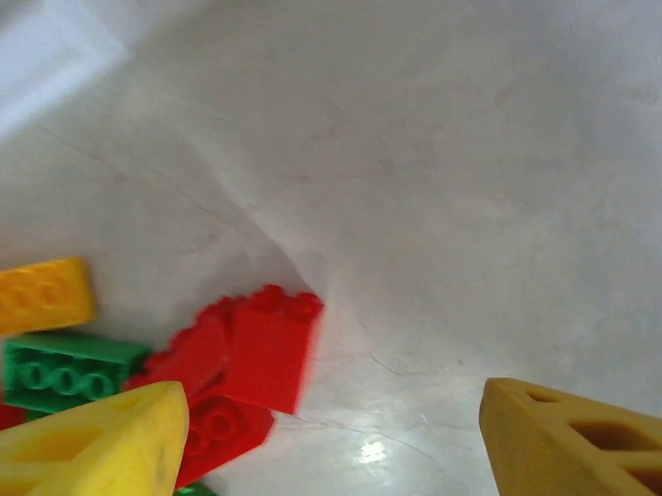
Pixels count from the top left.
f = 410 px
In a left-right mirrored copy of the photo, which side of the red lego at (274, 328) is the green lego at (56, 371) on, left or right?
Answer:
right
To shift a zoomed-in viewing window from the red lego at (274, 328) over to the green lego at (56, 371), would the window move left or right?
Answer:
left
